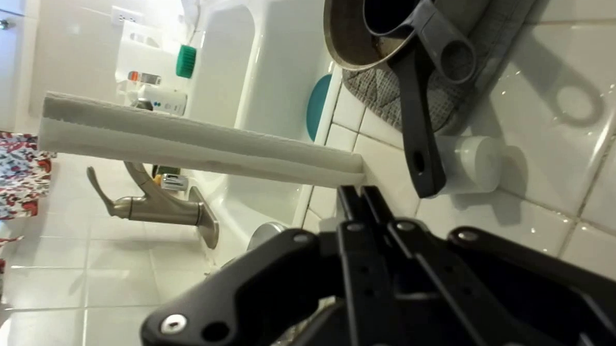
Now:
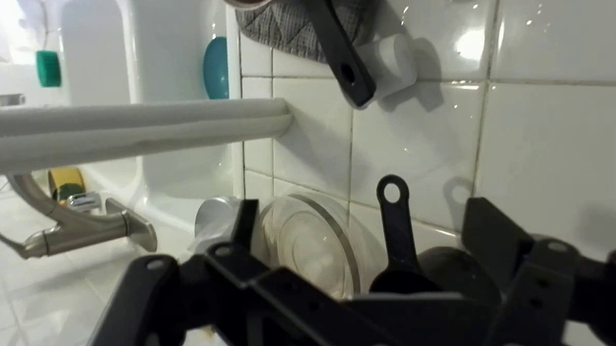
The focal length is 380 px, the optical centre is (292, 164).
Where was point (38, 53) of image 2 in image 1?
[182, 47]
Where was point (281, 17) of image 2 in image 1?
[381, 81]
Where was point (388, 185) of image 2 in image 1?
hidden
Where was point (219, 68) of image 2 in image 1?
[320, 104]
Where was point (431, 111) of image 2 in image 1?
[504, 226]
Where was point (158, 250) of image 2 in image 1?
[215, 250]
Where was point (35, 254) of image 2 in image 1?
[119, 214]
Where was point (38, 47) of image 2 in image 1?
[184, 42]
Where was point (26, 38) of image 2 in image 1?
[179, 31]
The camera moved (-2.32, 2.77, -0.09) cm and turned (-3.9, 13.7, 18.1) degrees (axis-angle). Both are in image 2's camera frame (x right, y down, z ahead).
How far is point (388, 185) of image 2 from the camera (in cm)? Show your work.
In image 1: hidden, so can't triangulate
Estimated depth: about 32.7 cm
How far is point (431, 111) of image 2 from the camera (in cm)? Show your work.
In image 1: (504, 226)
Lens distortion: small
Without the rotation = (504, 226) rotated by (3.9, -13.7, -18.1) degrees = (402, 147)
Parallax in y = 147 - 111 = 36 px
Pixels from centre = 147 - 164 = -17 px
Depth = (focal length * move down - pixels from centre * move ahead) / parallax = (380 * 2.77 - (-17) * (-0.09)) / 36 = (1052.6 - 1.53) / 36 = 1051.07 / 36 = 29.2 cm
